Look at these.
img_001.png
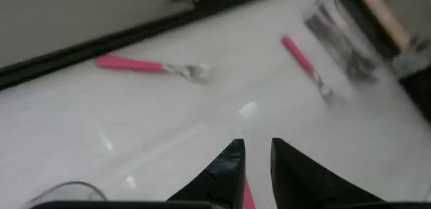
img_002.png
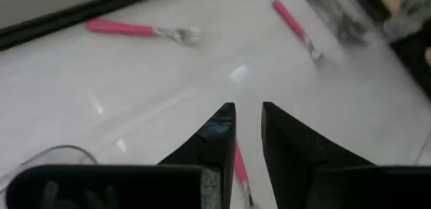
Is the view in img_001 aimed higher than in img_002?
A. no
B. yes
B
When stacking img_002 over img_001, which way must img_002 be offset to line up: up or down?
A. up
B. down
B
